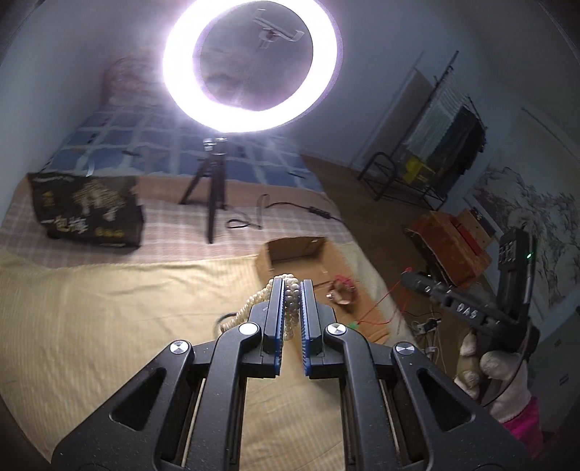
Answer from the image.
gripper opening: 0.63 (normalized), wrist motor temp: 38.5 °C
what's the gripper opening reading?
The gripper opening reads 0.63 (normalized).
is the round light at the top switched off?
No, it's on
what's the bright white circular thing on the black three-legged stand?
It's a ring light.
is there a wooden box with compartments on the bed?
Yes, there is
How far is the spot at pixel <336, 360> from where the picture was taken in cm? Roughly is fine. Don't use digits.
Seven centimetres
